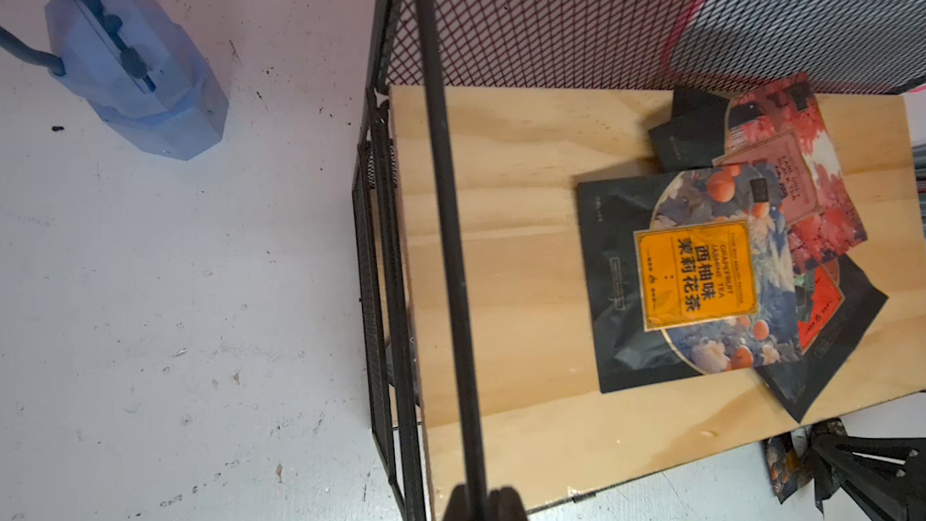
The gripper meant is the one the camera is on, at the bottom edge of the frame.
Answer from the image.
the tea bags at (691, 279) lateral side relative to the gripper: right
the tea bags at (691, 279) forward offset from the fingertips along the gripper's pointing direction: 10.4 centimetres
